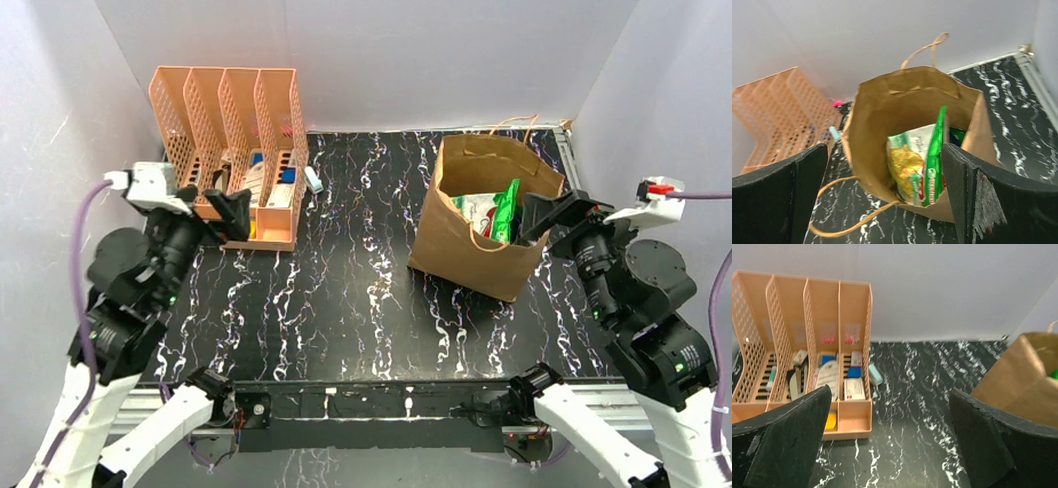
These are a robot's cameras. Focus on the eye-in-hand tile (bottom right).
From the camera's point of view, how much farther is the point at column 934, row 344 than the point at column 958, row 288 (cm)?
Around 11.4 centimeters.

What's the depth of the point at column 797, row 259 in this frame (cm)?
Around 56.0 centimeters.

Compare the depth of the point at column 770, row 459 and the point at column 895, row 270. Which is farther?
The point at column 895, row 270.

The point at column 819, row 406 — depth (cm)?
Around 12.9 centimeters.

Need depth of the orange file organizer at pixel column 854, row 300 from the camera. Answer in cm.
Around 56.4 centimeters.

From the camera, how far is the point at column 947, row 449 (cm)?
Around 55.3 centimeters.

